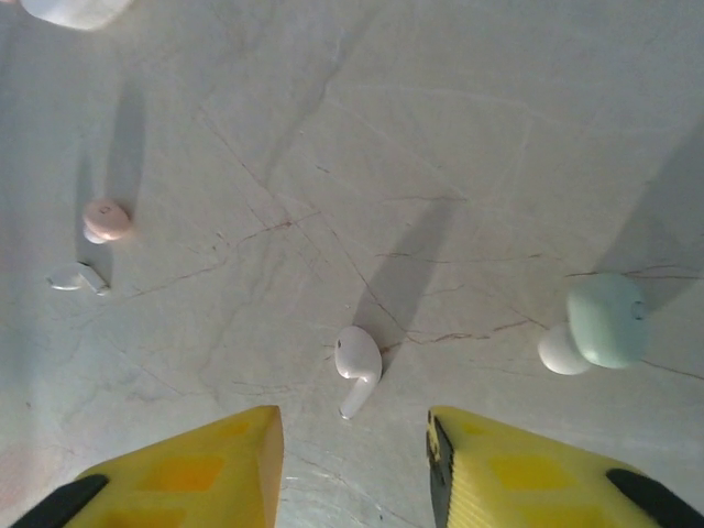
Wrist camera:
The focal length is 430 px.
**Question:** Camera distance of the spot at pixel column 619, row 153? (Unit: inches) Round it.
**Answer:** 4 inches

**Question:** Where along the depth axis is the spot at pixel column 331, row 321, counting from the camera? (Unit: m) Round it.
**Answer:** 0.15 metres

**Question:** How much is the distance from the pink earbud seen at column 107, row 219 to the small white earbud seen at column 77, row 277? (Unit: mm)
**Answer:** 51 millimetres

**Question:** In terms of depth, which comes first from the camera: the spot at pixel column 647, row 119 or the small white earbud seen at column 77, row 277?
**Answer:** The spot at pixel column 647, row 119

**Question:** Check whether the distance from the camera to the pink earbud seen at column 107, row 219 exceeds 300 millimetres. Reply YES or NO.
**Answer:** NO

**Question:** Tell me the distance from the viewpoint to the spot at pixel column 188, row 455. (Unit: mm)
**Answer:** 70 millimetres

